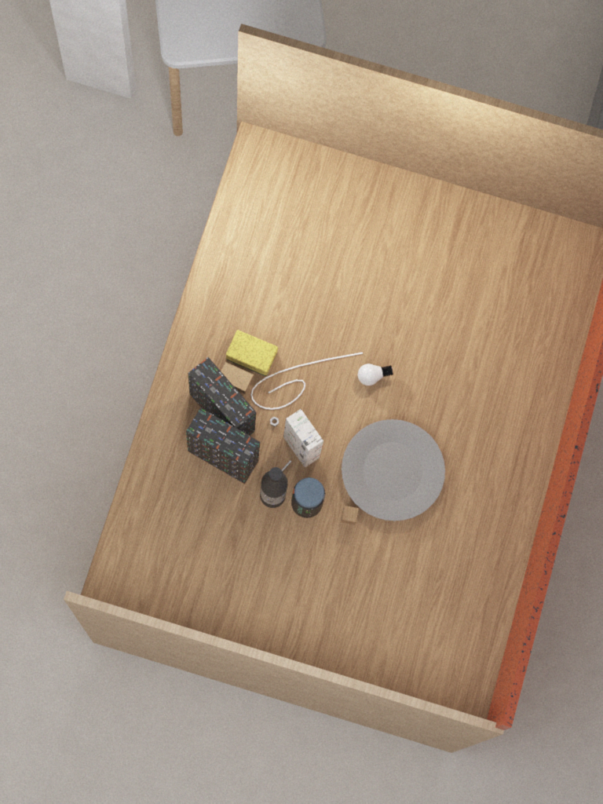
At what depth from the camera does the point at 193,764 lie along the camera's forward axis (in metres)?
4.187

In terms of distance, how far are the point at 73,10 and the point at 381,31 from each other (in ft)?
3.261

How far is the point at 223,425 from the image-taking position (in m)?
3.561

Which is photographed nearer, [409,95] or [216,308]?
[409,95]

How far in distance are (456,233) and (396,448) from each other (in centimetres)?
56.5

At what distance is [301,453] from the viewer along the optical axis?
3679 millimetres

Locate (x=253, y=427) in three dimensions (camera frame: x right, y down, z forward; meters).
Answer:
(-0.112, 0.059, 3.708)

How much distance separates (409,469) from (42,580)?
3.737 ft

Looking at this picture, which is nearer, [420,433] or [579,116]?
[420,433]

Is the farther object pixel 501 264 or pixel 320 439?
pixel 501 264

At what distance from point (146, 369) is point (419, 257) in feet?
3.122

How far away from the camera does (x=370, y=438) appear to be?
12.330 feet

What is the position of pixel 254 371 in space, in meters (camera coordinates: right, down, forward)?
(-0.111, -0.072, 3.798)

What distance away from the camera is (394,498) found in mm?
3731

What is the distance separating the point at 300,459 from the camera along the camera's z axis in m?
3.735

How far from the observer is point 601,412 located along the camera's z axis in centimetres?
448.9

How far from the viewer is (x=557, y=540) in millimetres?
3463
